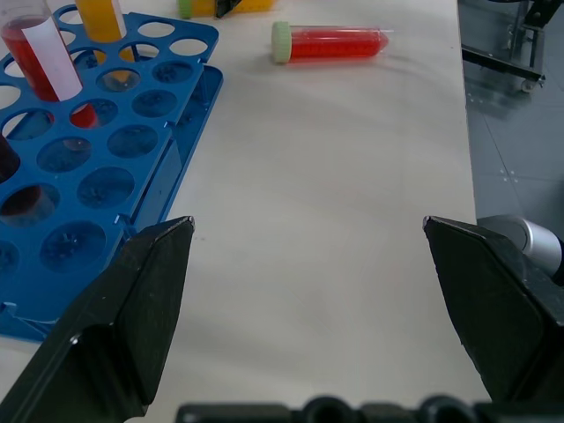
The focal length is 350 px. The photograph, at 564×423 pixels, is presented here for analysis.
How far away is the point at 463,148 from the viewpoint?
28.3cm

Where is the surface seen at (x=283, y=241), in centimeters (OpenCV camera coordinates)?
(0.1, 1.8, 21.7)

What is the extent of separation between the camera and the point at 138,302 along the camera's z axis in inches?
2.55

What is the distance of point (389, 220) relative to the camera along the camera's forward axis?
23.3 cm

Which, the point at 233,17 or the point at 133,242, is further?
the point at 233,17

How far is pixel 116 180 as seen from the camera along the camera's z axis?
0.185 meters

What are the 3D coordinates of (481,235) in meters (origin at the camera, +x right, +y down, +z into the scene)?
(0.046, 0.005, 0.079)

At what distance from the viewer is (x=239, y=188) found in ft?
0.787

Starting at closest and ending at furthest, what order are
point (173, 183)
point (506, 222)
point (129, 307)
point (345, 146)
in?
point (129, 307) < point (173, 183) < point (345, 146) < point (506, 222)

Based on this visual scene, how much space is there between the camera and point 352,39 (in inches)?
12.49

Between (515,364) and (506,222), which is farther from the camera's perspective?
(506,222)

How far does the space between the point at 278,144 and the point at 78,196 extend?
14.4 cm

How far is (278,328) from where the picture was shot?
0.185 meters

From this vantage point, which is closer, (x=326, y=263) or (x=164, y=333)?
(x=164, y=333)

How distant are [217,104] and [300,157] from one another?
8.8 cm

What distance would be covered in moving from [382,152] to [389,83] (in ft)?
0.314

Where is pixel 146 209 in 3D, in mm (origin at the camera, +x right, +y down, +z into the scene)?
(-73, -2, 187)

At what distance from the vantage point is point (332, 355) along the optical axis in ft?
0.585

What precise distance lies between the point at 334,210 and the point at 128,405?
18.4 centimetres

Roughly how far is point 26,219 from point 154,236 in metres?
0.139

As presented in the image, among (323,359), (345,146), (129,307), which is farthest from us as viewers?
(345,146)

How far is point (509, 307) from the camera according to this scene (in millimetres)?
67

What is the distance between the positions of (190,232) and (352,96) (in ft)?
0.831
